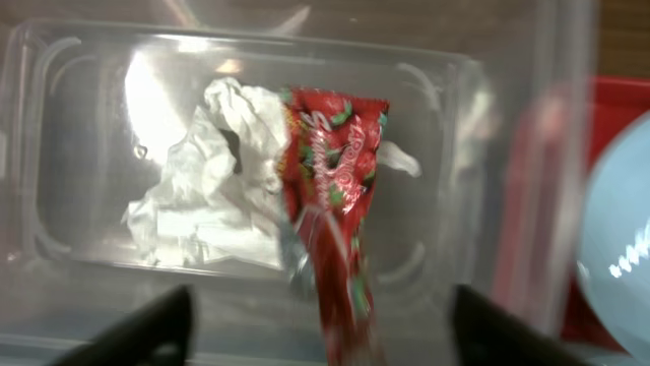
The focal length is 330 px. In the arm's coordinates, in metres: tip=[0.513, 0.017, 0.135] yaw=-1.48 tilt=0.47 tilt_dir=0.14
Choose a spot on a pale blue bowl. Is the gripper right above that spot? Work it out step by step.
Pale blue bowl: at (614, 238)
Going straight down, the gripper lands at: (327, 248)
Offset right in the picture ≈ 0.199 m
Offset up in the picture ≈ -0.001 m
Picture right, in the arm's axes = (cos(yaw), sin(yaw)) = (cos(-1.48), sin(-1.48)) = (0.091, -0.996)
Picture up, in the arm's axes = (-sin(yaw), cos(yaw)) = (0.996, 0.091)
Move = offset right · picture right + offset up · picture up = 0.199 · (0.091, -0.996) + (-0.001) · (0.996, 0.091) = (0.017, -0.198) m
Target = tip + move = (0.513, 0.017) + (0.017, -0.198) = (0.530, -0.181) m
Length of the move = √(0.017² + (-0.198)²) = 0.199 m
Lined up (within 0.02 m)? 0.199 ≥ 0.02, so no
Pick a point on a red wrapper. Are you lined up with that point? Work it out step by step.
Red wrapper: at (335, 121)
Going straight down, the gripper lands at: (327, 248)
Offset right in the picture ≈ 0.004 m
Offset up in the picture ≈ 0.071 m
Picture right, in the arm's axes = (cos(yaw), sin(yaw)) = (cos(-1.48), sin(-1.48)) = (0.091, -0.996)
Picture up, in the arm's axes = (-sin(yaw), cos(yaw)) = (0.996, 0.091)
Move = offset right · picture right + offset up · picture up = 0.004 · (0.091, -0.996) + 0.071 · (0.996, 0.091) = (0.071, 0.002) m
Target = tip + move = (0.513, 0.017) + (0.071, 0.002) = (0.584, 0.019) m
Length of the move = √(0.071² + 0.002²) = 0.071 m
Lined up (within 0.02 m)? 0.071 ≥ 0.02, so no
